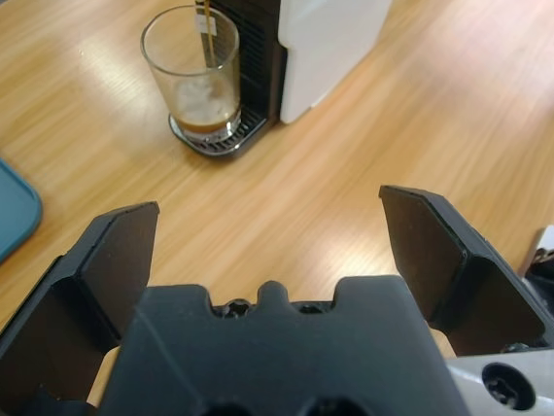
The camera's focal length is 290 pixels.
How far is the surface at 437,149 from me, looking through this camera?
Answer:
0.325m
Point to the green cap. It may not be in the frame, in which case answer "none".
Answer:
none
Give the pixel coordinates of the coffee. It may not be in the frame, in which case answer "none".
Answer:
207,125
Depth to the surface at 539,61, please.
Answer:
0.396m
